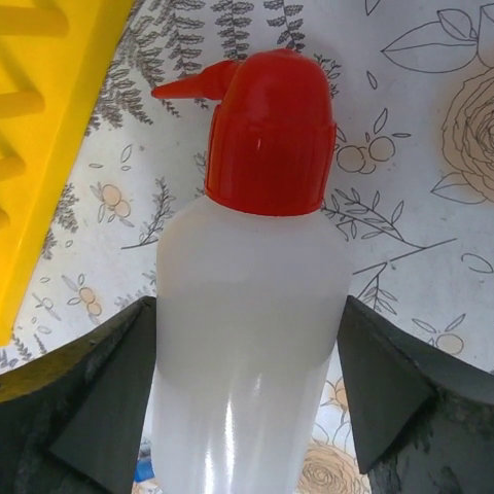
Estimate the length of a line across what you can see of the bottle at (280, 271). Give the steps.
Actual size ≈ 5.4 cm
Edge pixels: (157, 271), (350, 272)
Size in the image = √((350 − 157)² + (272 − 271)²) = 193 px
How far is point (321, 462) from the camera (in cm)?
21.0
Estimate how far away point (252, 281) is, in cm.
11.3
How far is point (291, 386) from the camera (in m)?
0.129
